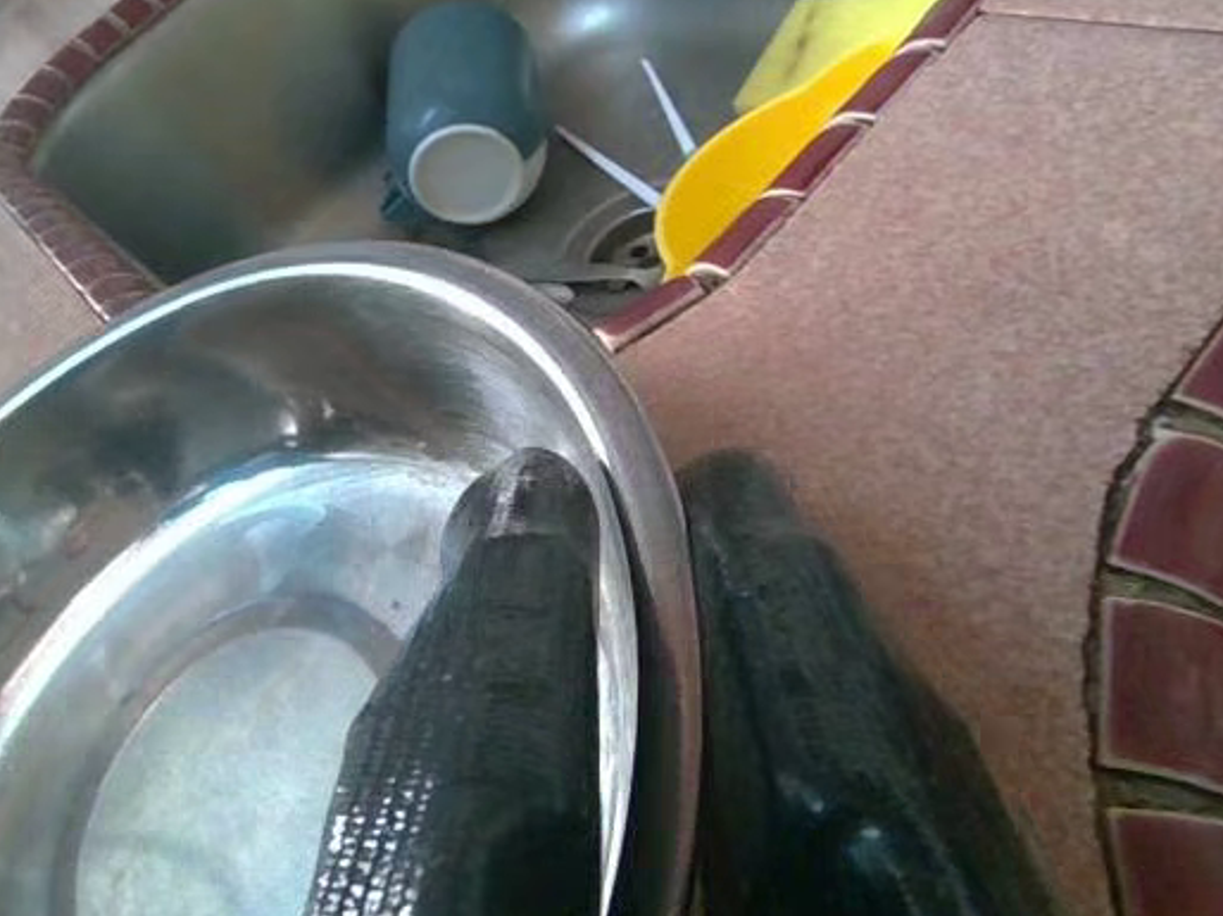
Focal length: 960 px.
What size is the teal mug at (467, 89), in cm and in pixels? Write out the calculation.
True size ≈ 11.0 cm
Endpoints: (464, 223), (470, 0)
Size in the image = √((470 - 464)² + (223 - 0)²) = 223 px
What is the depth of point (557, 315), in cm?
11.7
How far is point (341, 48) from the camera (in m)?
0.479
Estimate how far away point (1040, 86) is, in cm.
13.8
